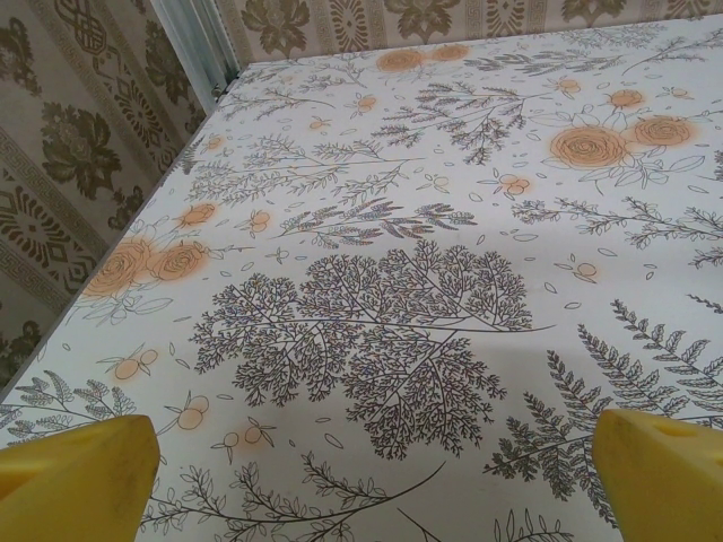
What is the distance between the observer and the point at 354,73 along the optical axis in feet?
1.184

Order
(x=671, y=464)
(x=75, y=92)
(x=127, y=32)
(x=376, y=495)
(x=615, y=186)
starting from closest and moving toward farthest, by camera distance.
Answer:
(x=671, y=464) < (x=376, y=495) < (x=615, y=186) < (x=75, y=92) < (x=127, y=32)

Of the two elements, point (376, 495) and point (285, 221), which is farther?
point (285, 221)

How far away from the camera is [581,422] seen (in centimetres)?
15.4

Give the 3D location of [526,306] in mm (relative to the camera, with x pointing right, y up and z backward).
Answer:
(70, -15, -189)

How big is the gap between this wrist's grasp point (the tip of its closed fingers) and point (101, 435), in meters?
0.052

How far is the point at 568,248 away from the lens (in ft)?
0.672

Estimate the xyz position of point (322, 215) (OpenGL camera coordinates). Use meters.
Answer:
(-0.025, 0.032, -0.253)

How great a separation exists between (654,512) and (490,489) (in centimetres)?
7.8

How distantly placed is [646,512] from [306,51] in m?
0.459

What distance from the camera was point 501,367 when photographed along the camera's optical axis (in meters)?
0.173

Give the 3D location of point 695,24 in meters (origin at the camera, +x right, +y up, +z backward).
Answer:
(0.237, 0.178, -0.314)

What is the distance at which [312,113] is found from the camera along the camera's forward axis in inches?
13.07

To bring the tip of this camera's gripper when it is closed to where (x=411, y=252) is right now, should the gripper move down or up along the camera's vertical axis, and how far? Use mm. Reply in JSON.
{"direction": "up", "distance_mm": 44}

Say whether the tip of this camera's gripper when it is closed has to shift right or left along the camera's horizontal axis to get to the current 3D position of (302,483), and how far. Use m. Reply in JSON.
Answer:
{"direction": "left", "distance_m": 0.025}

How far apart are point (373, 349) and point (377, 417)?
0.099 ft

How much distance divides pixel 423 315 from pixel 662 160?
0.158 meters

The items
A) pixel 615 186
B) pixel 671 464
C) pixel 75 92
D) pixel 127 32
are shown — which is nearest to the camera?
pixel 671 464

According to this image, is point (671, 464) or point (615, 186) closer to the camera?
point (671, 464)

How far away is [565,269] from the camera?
0.197 m

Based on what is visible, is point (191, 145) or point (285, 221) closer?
point (285, 221)

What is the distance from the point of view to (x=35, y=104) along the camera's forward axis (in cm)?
29.2

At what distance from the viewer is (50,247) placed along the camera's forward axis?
305 millimetres

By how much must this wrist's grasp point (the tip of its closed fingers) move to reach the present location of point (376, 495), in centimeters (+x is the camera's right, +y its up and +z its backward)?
(0.2, -4.3, -5.8)

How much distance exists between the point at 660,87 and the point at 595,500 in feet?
0.844

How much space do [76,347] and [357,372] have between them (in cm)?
14.9

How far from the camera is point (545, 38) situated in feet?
1.120
